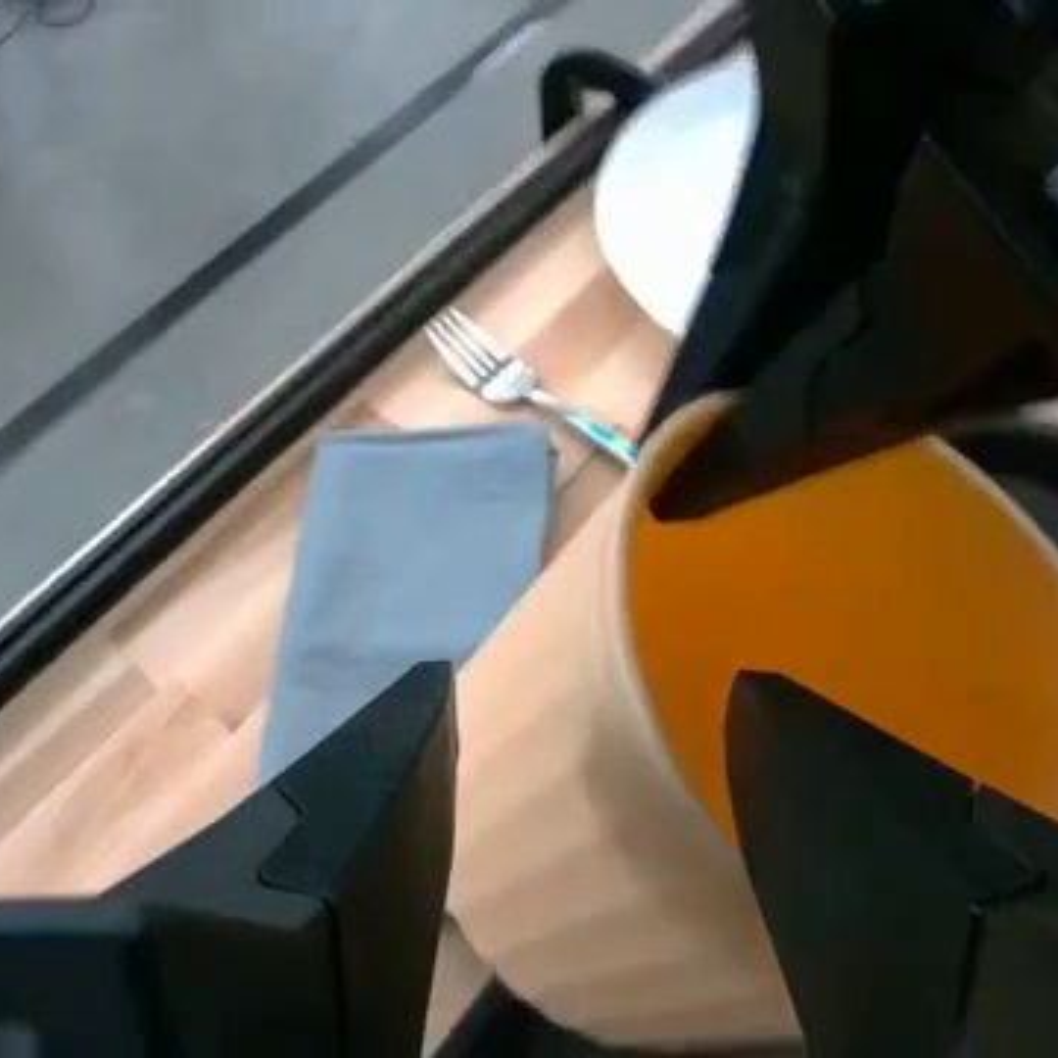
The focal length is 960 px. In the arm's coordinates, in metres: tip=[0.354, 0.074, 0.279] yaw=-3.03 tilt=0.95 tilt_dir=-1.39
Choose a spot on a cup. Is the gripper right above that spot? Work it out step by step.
Cup: pixel (883, 677)
Spot straight below the gripper: (594, 740)
Error right in the picture ≈ 0.053 m
Error up in the picture ≈ 0.030 m
Picture right, in the arm's axes = (cos(yaw), sin(yaw)) = (cos(-3.03), sin(-3.03)) = (-0.994, -0.111)
Picture up, in the arm's axes = (-sin(yaw), cos(yaw)) = (0.111, -0.994)
Move = error right × picture right + error up × picture up = 0.053 × (-0.994, -0.111) + 0.030 × (0.111, -0.994) = (-0.049, -0.036) m
Goal = tip + move = (0.354, 0.074) + (-0.049, -0.036) = (0.305, 0.038) m
Distance to move = √((-0.049)² + (-0.036)²) = 0.061 m
Lined up (within 0.02 m)? 0.061 ≥ 0.02, so no
